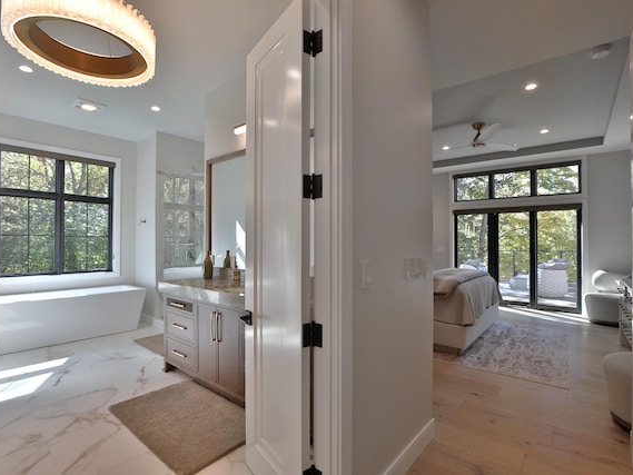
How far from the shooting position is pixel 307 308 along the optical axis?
145cm

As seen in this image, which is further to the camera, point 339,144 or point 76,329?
point 76,329

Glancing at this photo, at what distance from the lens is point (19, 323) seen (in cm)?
366

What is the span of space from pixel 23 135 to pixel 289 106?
4577mm

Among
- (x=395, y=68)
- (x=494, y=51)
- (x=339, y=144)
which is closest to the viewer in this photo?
(x=339, y=144)

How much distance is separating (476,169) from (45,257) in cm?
756

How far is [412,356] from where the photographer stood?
1.91 m

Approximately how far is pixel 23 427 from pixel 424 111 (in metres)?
3.34

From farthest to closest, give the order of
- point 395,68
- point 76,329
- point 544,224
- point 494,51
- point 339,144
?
point 544,224 > point 76,329 > point 494,51 > point 395,68 > point 339,144

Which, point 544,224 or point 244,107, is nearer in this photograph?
point 244,107

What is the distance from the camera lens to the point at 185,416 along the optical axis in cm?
236

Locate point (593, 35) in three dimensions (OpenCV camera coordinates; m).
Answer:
(2.04, -1.49, 2.52)

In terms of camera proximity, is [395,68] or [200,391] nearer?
[395,68]

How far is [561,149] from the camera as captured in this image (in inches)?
223

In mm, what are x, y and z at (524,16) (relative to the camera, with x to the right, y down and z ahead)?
(1413, -1508, 2317)

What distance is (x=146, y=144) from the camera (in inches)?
198

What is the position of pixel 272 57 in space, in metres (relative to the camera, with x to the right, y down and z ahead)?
(-0.23, -0.91, 1.68)

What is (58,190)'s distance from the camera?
4543 millimetres

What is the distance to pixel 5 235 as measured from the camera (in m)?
4.09

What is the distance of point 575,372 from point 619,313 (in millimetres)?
2392

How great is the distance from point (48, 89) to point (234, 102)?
6.44 ft

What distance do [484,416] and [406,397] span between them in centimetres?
103

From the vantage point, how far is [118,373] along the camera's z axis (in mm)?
3115
